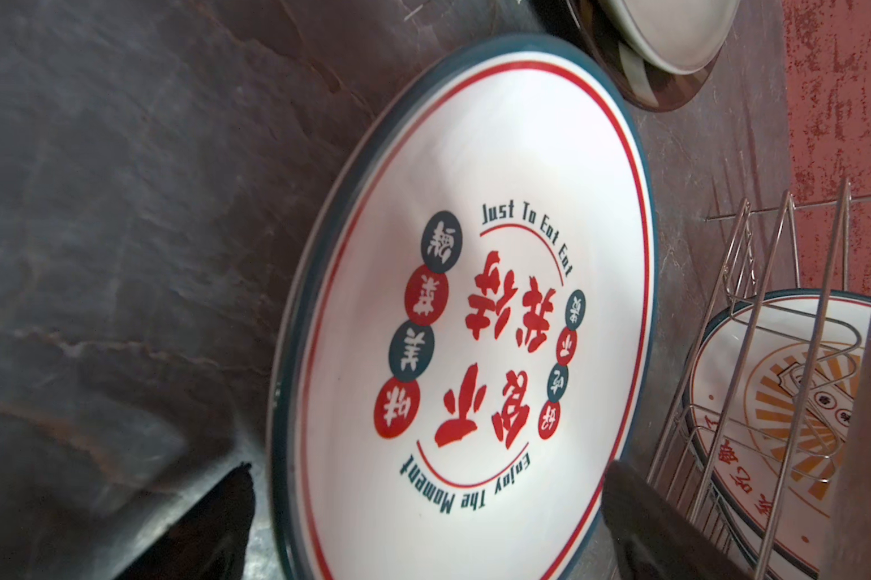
Horizontally, the plate @ (x=460, y=358) is offset from the gripper to the right.
Projected onto the approach axis, the distance from the fingertips to the plate @ (x=460, y=358) comes to five centimetres.
